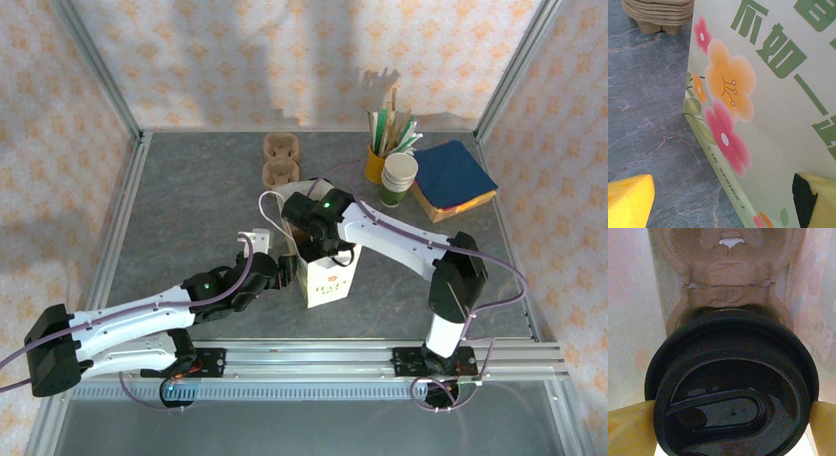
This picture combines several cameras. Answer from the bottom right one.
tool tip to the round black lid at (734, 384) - 1.7 cm
